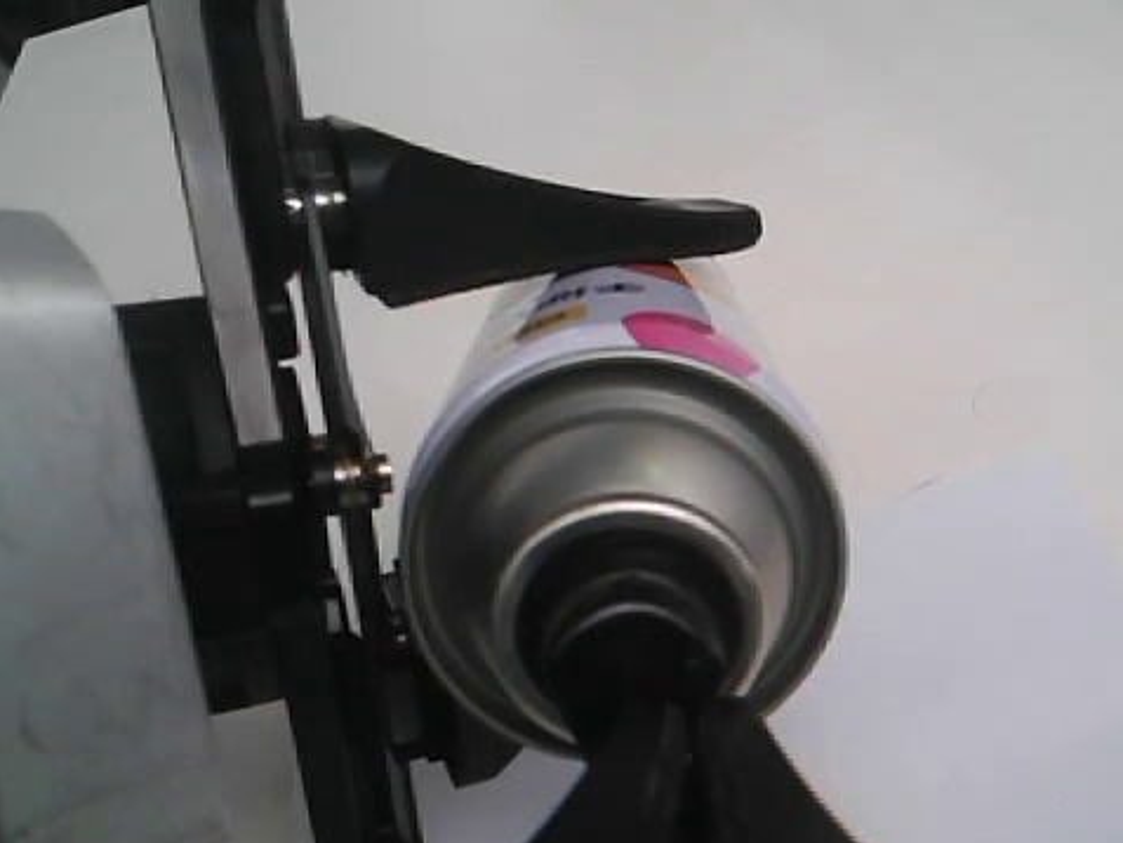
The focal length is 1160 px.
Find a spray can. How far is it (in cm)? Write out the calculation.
Location: (618, 406)
Opposite edges: (401, 545), (823, 459)
Size in pixels = √((823 − 401)² + (545 − 459)²) = 431 px
True size ≈ 5.5 cm
Depth = focal length × true size ÷ size in pixels = 1160 × 5.5 ÷ 431 = 14.8 cm
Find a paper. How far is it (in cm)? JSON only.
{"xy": [1006, 728], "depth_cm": 28.4}
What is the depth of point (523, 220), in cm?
18.9
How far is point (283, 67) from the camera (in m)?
0.191
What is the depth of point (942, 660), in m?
0.301
